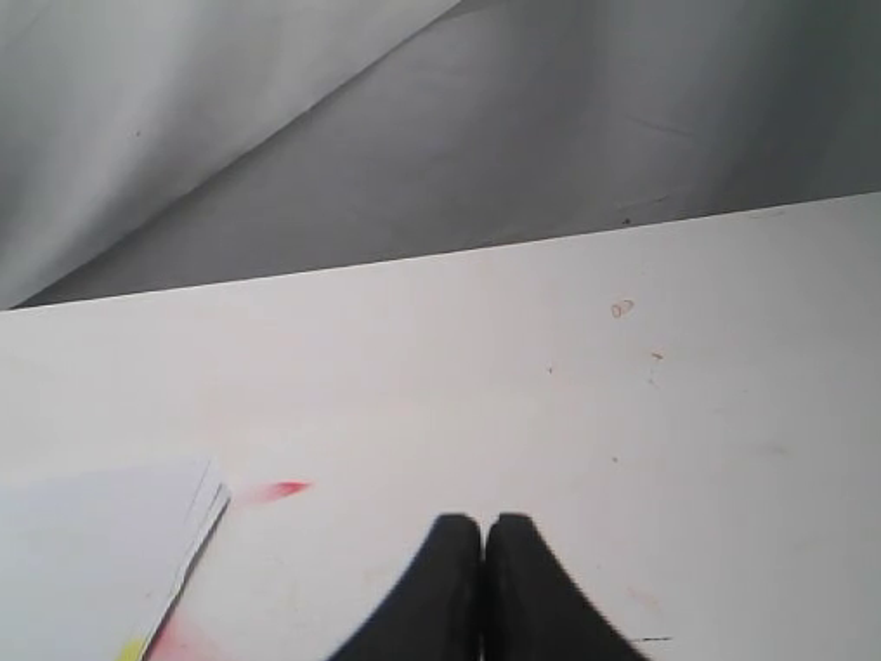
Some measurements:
Would the hand remain short of the paper at (49,580) following a 0.19 m forward move along its axis? Answer yes or no.
Answer: yes
How far left or right should I steer the arm to line up with the paper at (49,580)?
Answer: left 0.203 m
